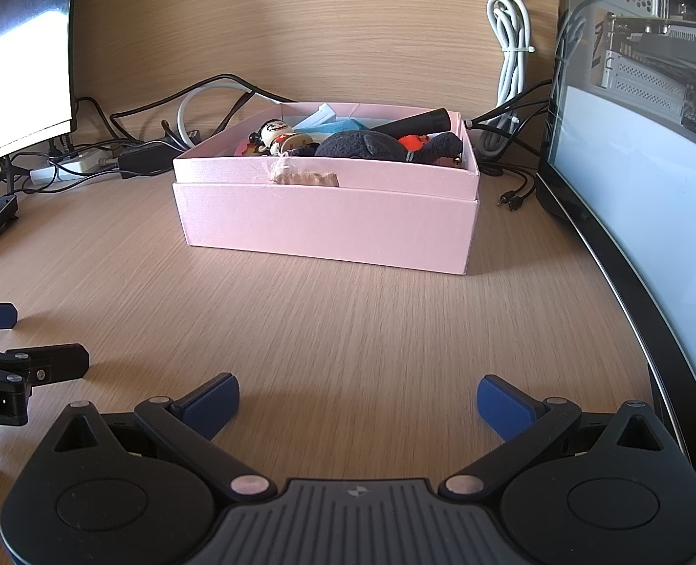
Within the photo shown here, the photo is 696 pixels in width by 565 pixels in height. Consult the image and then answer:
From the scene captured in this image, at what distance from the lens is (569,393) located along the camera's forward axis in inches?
5.53

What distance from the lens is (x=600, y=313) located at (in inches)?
7.14

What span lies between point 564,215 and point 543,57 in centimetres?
19.6

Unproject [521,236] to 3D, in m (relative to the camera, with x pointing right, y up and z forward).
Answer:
(0.131, 0.036, 0.252)

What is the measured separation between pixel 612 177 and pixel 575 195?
45 millimetres

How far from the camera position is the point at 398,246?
8.21 inches

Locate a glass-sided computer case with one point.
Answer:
(646, 182)

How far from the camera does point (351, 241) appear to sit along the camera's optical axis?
0.21 metres

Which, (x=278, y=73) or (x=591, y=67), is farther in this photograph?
(x=278, y=73)

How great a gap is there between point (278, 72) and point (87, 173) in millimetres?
290

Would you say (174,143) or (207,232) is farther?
(174,143)

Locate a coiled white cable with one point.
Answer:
(511, 50)

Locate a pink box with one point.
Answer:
(323, 226)

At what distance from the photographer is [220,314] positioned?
188 millimetres

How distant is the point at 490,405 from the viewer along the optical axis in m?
0.12

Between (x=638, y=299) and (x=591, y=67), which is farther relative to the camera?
(x=591, y=67)

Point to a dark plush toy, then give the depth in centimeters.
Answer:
[362, 145], 20.3 centimeters

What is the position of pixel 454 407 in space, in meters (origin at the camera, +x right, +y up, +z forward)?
(0.044, -0.052, 0.140)

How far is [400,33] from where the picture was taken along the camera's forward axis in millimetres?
323

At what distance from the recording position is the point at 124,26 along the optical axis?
1.121 ft

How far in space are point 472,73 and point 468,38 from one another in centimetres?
4.2

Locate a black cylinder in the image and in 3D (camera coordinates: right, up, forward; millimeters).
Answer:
(416, 121), at (58, 138, 286)
